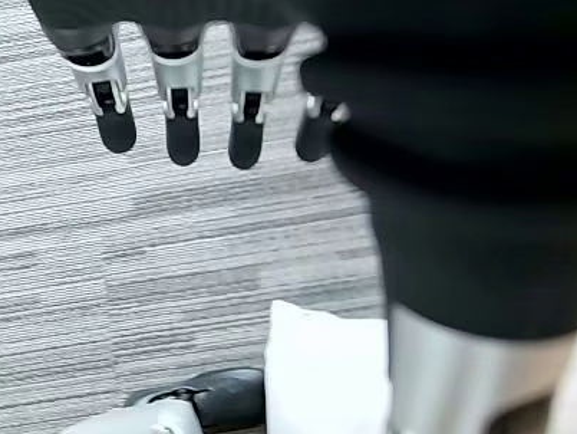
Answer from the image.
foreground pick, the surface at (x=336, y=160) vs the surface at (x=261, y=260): the surface at (x=336, y=160)
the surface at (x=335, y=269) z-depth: 620 mm
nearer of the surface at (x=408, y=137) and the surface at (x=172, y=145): the surface at (x=408, y=137)
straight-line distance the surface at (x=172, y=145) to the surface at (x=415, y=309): 155 mm
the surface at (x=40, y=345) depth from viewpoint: 556 mm
